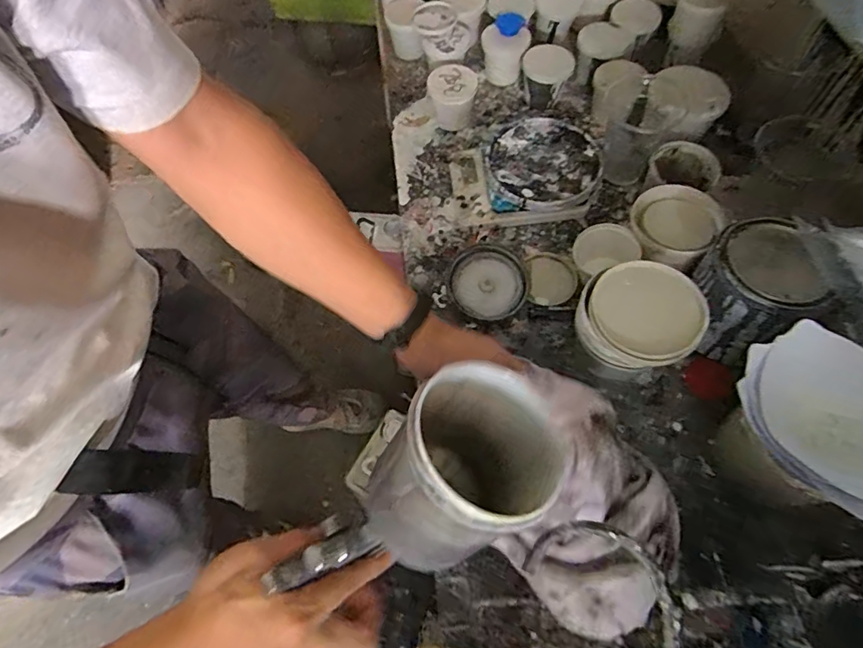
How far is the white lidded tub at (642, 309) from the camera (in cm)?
48.5
